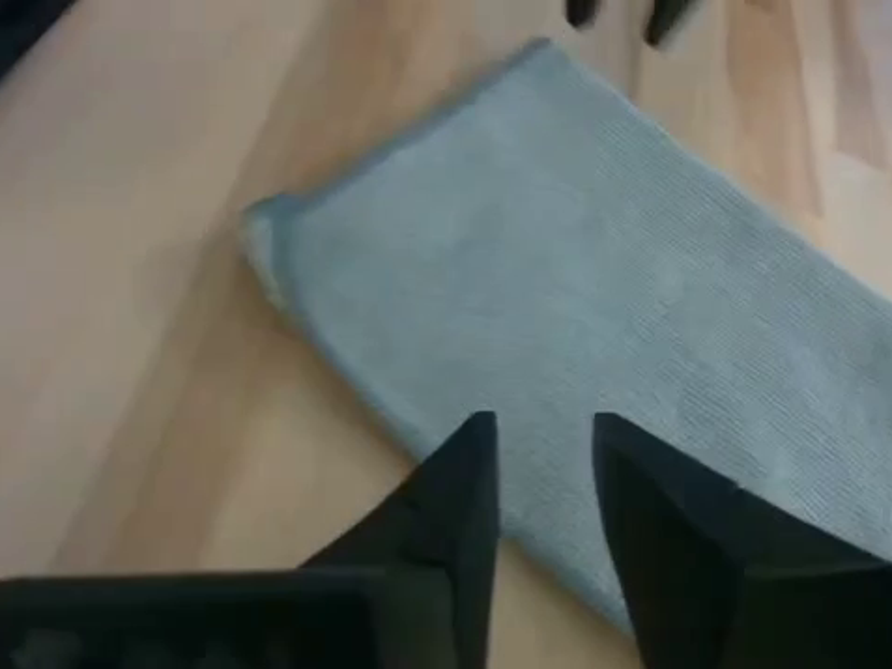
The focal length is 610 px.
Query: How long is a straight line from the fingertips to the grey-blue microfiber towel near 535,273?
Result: 8.9 cm away.
